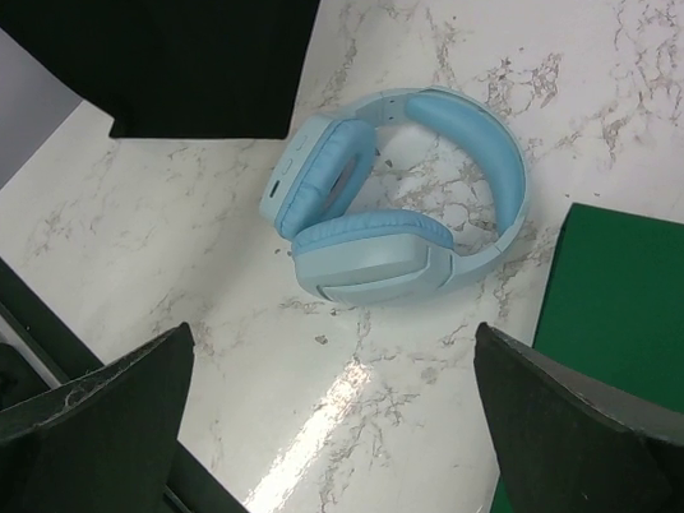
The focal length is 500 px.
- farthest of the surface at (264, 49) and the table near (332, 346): surface at (264, 49)
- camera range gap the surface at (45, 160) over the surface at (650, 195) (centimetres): 16.5
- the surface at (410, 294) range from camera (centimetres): 35.3
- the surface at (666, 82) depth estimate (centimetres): 43.5
